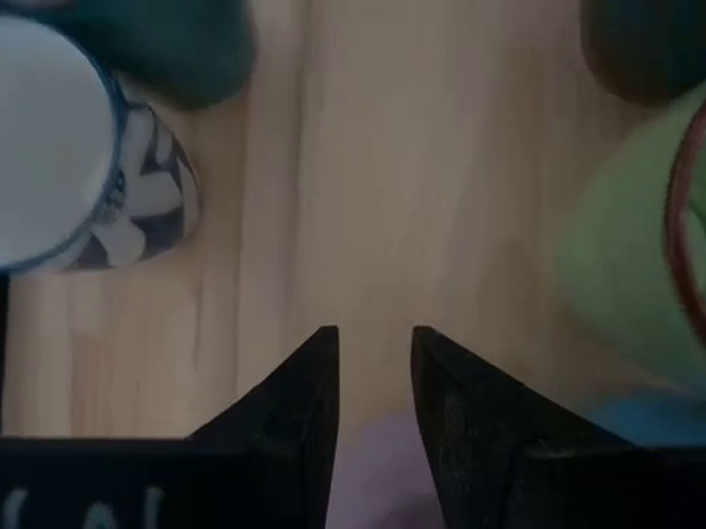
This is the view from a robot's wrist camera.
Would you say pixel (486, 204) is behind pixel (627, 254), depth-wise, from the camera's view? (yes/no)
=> Yes.
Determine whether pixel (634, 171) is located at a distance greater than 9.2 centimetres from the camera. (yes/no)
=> Yes.
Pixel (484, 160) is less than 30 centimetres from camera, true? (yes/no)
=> Yes.
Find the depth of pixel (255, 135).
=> Around 24.6 centimetres.
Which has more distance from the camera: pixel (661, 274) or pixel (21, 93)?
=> Pixel (21, 93) sits farther back.
